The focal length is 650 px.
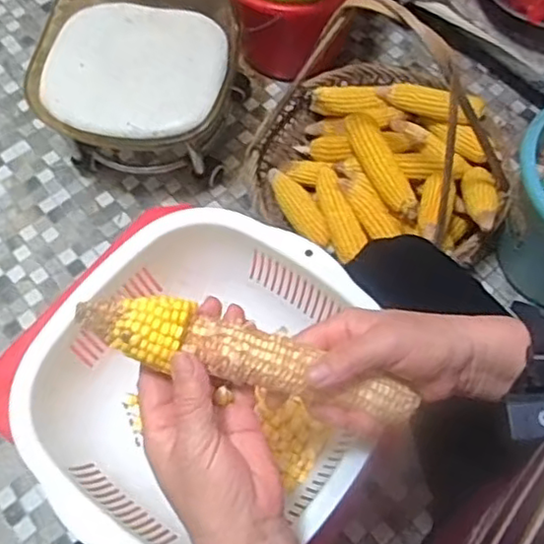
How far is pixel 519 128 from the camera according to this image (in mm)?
1206

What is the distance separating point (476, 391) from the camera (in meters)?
0.431

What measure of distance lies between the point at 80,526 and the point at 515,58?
107.8 centimetres

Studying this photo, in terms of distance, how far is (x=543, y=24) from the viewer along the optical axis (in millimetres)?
1097

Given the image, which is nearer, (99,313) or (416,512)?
(99,313)

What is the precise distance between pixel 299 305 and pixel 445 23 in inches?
34.35

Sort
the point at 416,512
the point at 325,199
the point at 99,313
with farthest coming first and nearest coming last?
the point at 325,199
the point at 416,512
the point at 99,313

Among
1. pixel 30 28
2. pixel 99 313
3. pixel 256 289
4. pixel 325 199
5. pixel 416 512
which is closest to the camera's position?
pixel 99 313

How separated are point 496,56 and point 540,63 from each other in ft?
0.259

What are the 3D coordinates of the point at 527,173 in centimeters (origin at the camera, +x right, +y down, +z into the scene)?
(36.7, -14.1, 91.4)

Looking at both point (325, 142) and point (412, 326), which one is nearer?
point (412, 326)

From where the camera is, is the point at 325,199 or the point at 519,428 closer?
the point at 519,428

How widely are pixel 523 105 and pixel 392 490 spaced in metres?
0.759

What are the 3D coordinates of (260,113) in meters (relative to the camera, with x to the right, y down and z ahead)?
(-0.021, -0.308, 1.256)

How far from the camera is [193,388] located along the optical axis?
37.4 centimetres

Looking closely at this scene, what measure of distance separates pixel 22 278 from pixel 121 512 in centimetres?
75.1

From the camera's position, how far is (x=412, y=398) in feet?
1.398

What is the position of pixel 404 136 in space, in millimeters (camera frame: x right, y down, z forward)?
(228, -233, 1101)

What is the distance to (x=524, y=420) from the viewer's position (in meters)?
0.393

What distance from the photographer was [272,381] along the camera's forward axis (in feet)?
1.318

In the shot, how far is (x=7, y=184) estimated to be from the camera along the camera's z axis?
1.218m

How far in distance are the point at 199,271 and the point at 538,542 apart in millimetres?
365

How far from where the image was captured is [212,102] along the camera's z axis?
104.5 centimetres
